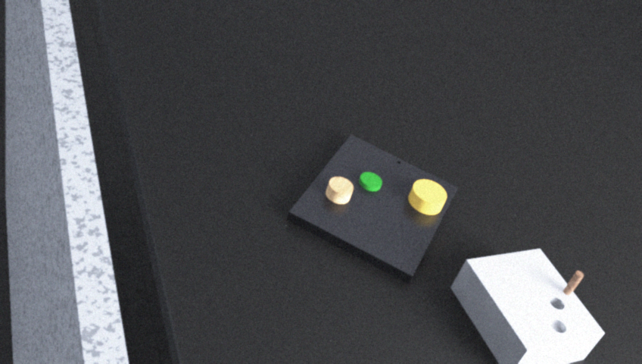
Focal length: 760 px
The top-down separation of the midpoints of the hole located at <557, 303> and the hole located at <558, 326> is 3.5cm.
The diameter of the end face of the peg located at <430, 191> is 4.6cm.
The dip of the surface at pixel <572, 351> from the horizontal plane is 90°.
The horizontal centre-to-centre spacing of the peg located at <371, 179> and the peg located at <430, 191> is 7.7cm.
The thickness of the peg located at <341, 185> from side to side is 3.1cm.
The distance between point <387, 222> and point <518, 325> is 21.0cm.
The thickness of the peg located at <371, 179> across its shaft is 3.0cm.
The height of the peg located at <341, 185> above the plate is 1.7cm.
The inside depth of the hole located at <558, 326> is 0.8cm.
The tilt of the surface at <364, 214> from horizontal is 0°.
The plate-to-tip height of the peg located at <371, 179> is 0.7cm.
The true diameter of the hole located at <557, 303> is 1.9cm.
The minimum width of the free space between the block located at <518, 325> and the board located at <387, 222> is 4.6cm.
